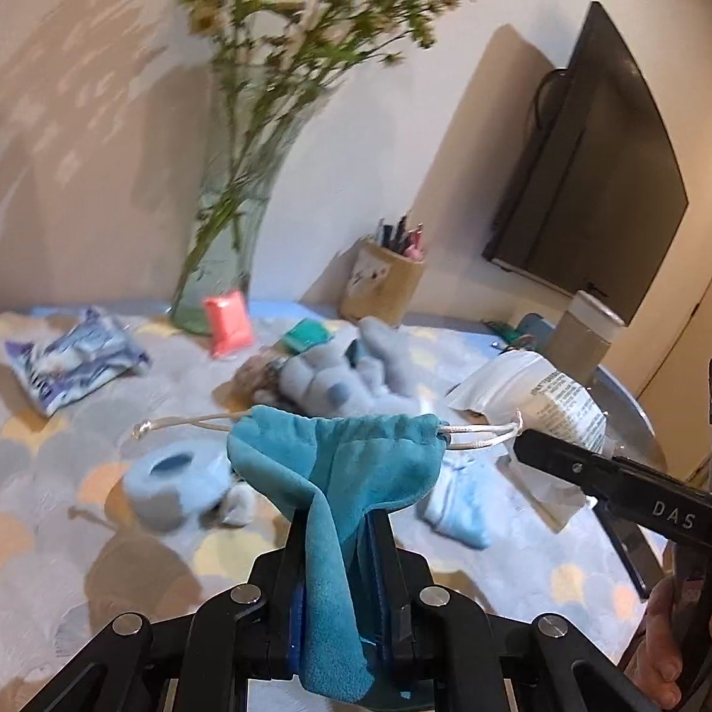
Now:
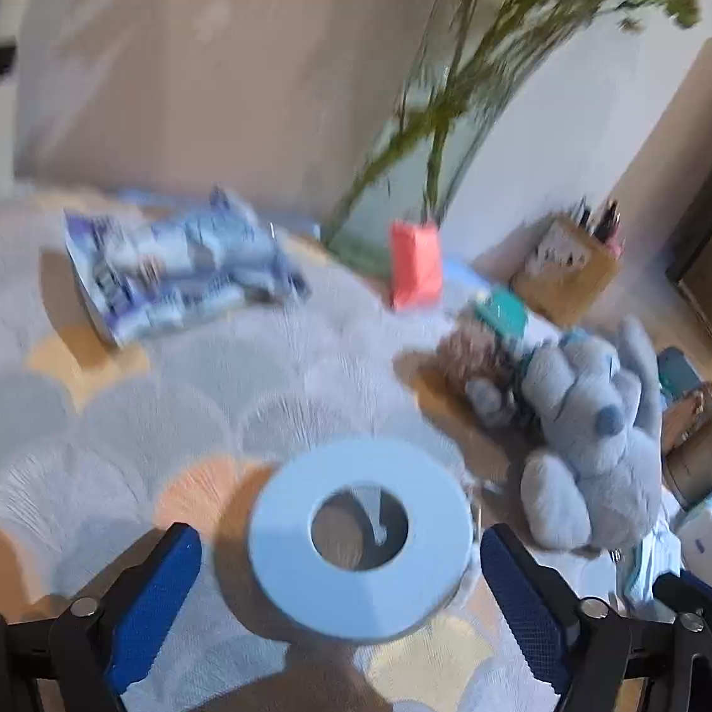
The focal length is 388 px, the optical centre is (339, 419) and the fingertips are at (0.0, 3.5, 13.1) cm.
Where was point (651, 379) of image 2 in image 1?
[394, 355]
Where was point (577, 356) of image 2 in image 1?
[315, 358]
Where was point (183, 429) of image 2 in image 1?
[88, 453]
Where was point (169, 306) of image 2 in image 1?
[72, 388]
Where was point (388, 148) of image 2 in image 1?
[197, 243]
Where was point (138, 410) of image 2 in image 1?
[65, 448]
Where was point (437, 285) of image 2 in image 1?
[246, 332]
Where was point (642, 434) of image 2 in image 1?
[394, 395]
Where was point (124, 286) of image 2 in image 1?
[45, 382]
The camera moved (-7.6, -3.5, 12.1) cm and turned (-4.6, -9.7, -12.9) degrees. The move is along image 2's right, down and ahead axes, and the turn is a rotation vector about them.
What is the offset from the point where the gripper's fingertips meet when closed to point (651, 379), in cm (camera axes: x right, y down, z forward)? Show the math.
Match in image 1: (394, 355)
Lens distortion: too large to triangulate
Depth by eye: about 17.1 cm
Right of the camera: about 18.2 cm
Down from the camera: about -2.3 cm
Offset = (right, down, depth) - fingertips = (18.2, -2.3, 17.1) - (0.0, 3.5, 13.1) = (18.2, -5.8, 4.0) cm
Between the fingers? no
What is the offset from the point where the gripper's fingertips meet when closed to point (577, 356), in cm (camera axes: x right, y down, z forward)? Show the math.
Match in image 1: (315, 358)
Lens distortion: too large to triangulate
Depth by eye: about 16.5 cm
Right of the camera: about 11.9 cm
Down from the camera: about -3.2 cm
Offset = (right, down, depth) - fingertips = (11.9, -3.2, 16.5) - (0.0, 3.5, 13.1) = (11.9, -6.7, 3.4) cm
Between the fingers? no
